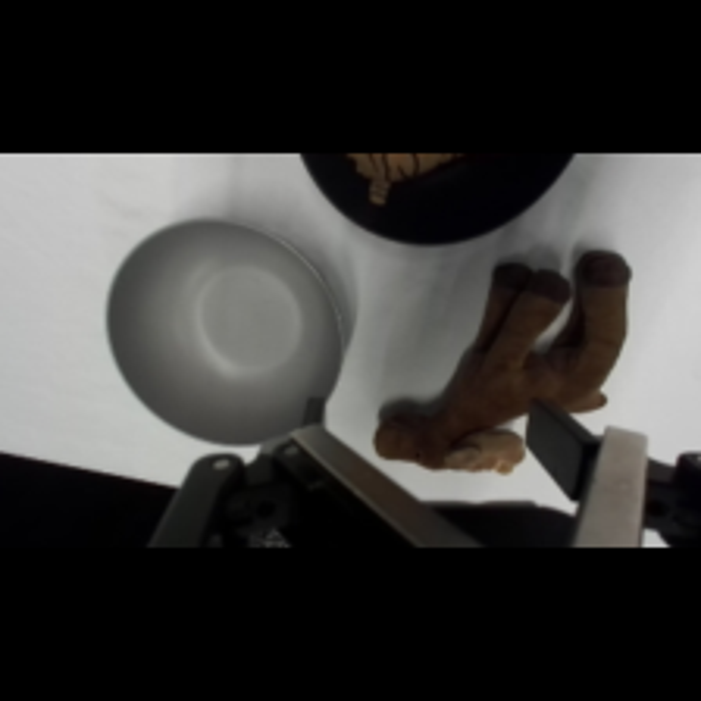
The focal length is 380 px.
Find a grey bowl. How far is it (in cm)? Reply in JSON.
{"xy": [226, 333], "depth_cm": 33.1}
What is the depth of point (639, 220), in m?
0.28
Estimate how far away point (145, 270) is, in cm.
26.9
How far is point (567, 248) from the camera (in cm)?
28.8
